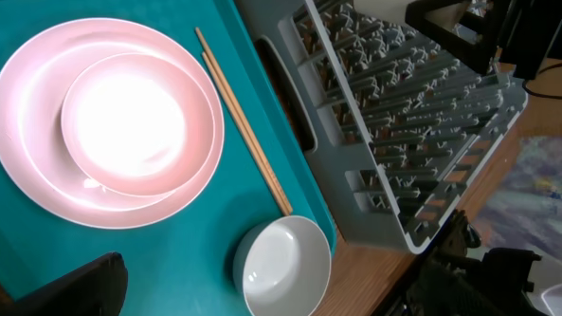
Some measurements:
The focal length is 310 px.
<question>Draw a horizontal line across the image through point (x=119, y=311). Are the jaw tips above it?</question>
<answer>Yes.</answer>
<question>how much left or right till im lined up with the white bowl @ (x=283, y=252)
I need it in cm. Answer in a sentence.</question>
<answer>The lateral offset of the white bowl @ (x=283, y=252) from the gripper fingertips is 1.1 cm to the right.</answer>
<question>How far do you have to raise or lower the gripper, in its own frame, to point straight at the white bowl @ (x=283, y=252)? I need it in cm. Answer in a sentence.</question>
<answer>The TCP, moving up or down in gripper coordinates to center on the white bowl @ (x=283, y=252), needs to go 19.9 cm down.</answer>
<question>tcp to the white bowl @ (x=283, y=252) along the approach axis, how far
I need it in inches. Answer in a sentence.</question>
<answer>The approach-axis offset between the TCP and the white bowl @ (x=283, y=252) is 8.7 in.</answer>
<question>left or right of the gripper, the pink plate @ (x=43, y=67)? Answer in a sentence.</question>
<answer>The lateral correction needed for the pink plate @ (x=43, y=67) is to the left.</answer>
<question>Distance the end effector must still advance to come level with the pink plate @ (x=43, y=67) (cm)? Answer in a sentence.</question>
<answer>Only counting the approach direction, the pink plate @ (x=43, y=67) is forward of the fingertip plane by 18.5 cm.</answer>
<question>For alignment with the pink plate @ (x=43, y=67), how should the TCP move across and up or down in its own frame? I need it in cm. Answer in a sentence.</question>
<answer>The in-plane displacement from the gripper axis to the pink plate @ (x=43, y=67) amounts to 18.9 cm to the left and 3.0 cm up.</answer>
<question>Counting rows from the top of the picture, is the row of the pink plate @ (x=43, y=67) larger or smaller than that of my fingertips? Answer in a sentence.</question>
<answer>The row number is smaller for the pink plate @ (x=43, y=67).</answer>
